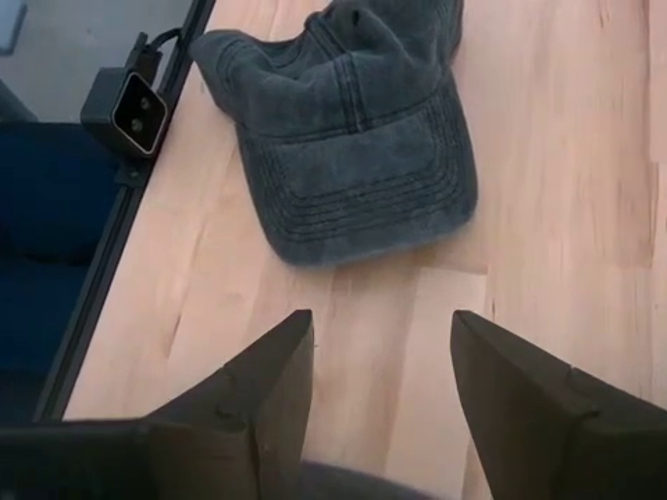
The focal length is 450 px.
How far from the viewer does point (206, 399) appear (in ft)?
0.21

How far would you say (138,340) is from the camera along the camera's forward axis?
0.947 ft

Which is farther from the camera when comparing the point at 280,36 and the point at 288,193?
the point at 280,36

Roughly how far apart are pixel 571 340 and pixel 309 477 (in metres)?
0.16

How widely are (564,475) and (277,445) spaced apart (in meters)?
0.04

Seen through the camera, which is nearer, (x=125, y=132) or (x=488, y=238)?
(x=488, y=238)

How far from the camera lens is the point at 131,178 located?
329mm

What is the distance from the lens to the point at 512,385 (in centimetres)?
7.6

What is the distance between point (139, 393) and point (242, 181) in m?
0.15

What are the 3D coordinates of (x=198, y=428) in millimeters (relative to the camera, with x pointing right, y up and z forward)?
(-12, -16, 41)

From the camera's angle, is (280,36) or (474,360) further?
(280,36)

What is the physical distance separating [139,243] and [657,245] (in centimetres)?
32.9

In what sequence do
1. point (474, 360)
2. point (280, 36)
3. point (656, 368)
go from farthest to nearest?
point (280, 36) > point (656, 368) > point (474, 360)

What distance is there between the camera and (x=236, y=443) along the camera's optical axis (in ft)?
0.17

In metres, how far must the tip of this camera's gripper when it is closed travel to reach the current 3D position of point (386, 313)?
0.16

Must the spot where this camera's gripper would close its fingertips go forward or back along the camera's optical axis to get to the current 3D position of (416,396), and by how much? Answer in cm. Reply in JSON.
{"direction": "forward", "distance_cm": 14.3}

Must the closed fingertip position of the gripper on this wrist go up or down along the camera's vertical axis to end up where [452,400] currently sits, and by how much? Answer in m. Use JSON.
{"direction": "down", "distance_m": 0.065}

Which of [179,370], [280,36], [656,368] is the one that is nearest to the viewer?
[656,368]

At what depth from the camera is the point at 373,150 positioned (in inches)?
10.17

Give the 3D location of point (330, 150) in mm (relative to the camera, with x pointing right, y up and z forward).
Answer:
(-2, 57, 262)

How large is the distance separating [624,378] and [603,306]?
0.132 feet

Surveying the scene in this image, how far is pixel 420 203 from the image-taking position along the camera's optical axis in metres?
0.25

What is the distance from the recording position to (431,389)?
25.2cm

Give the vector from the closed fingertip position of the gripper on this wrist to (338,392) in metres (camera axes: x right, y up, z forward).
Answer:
(-0.011, -0.063, 0.150)

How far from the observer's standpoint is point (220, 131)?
0.34 meters

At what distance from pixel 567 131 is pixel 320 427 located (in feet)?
0.80

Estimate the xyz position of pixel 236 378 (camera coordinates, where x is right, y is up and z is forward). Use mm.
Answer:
(-15, -20, 69)
